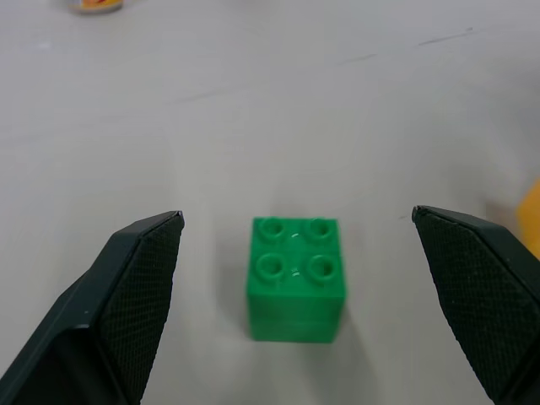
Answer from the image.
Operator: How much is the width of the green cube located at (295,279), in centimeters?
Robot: Best guess: 3.2 cm.
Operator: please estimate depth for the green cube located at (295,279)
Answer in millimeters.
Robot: I'd estimate 111 mm.
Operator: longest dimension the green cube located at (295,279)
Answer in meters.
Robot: About 0.049 m, I think.
